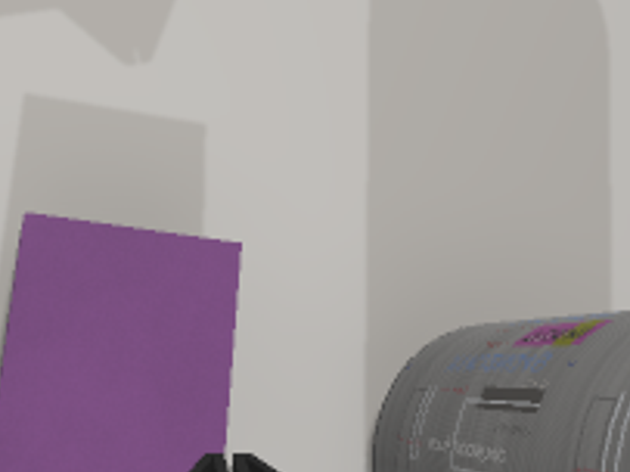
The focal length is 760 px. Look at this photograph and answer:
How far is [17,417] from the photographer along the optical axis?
0.140 metres

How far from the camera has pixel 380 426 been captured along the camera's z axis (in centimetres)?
20.0

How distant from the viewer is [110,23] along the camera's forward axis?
19.5 centimetres

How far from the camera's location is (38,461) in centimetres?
14.1

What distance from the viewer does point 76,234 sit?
15.1 cm

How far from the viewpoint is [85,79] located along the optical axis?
0.189 metres

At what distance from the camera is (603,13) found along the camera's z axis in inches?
10.30

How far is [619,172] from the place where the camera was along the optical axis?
25.3 centimetres

